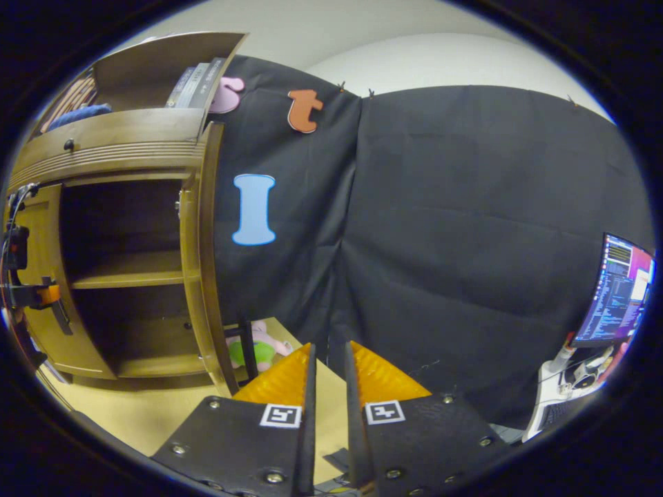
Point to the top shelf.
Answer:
[82,114]

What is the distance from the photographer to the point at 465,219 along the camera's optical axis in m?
0.63

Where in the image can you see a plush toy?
(258, 345)

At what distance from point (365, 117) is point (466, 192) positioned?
27.72 inches

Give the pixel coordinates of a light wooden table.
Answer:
(158, 414)

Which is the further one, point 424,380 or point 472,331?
point 424,380

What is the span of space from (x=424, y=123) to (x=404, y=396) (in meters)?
0.98

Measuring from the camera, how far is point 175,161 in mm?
287

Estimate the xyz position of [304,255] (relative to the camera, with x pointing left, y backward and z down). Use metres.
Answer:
(0.124, -1.031, 0.035)

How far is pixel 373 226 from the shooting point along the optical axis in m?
0.94

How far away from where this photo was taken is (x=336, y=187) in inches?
40.72

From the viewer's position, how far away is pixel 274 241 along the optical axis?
91.9 centimetres

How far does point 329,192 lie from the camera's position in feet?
3.33

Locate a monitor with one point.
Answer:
[617, 290]

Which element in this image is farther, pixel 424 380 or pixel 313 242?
pixel 313 242

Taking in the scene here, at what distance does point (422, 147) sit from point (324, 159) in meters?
0.45

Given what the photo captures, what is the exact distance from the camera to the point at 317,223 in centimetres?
102.4

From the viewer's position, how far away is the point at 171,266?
1.327 ft

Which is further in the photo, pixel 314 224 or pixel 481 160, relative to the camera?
pixel 314 224

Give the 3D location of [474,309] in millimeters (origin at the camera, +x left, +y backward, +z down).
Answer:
(-476, -596, 224)

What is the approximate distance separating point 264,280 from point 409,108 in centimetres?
109.7
